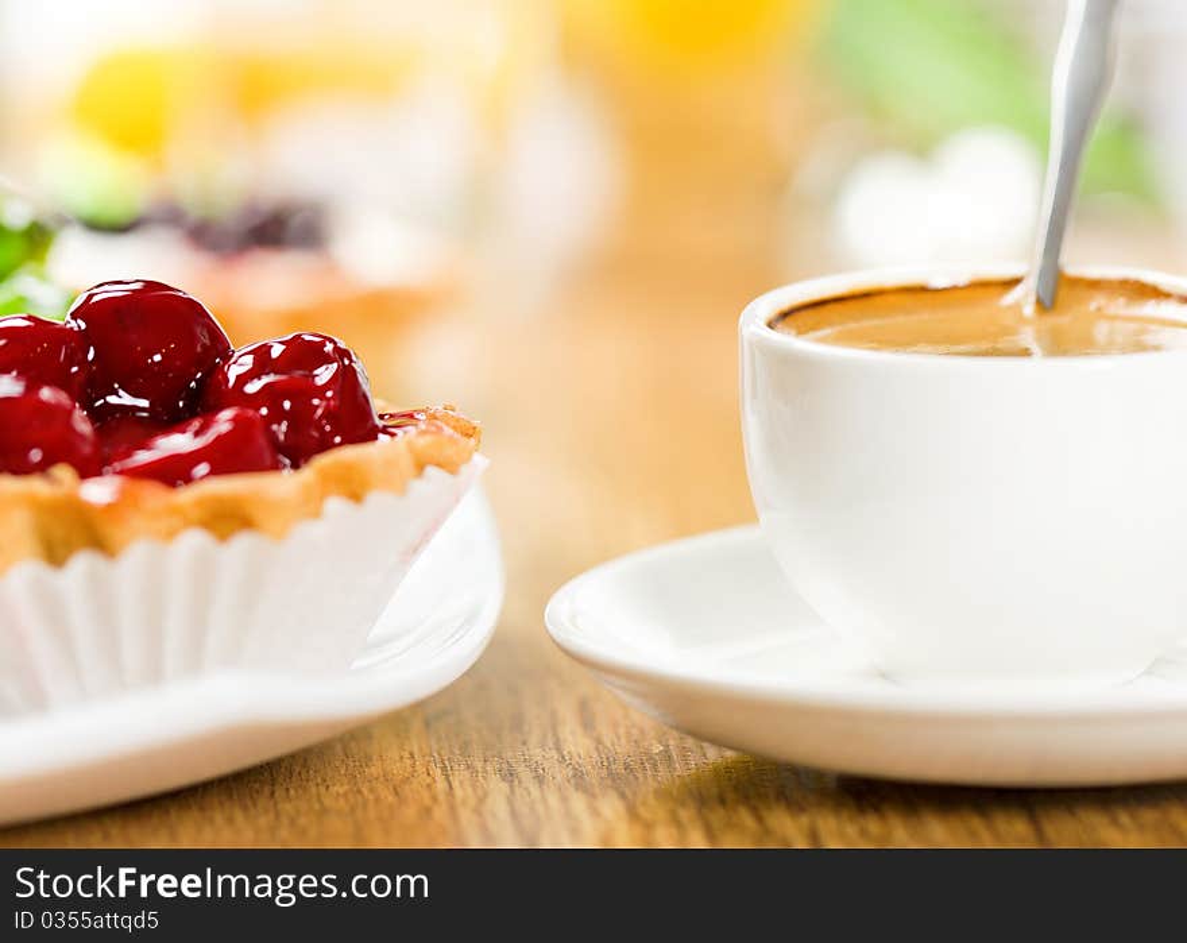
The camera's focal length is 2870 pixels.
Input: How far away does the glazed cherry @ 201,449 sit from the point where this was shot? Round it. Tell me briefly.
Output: About 38 cm.
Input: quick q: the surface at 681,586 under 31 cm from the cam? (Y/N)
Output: N.
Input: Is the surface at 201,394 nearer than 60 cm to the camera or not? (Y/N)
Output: Y.
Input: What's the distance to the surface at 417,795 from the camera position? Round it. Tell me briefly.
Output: Roughly 39 cm from the viewpoint.
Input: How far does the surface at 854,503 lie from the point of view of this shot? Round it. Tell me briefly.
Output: 40 cm.
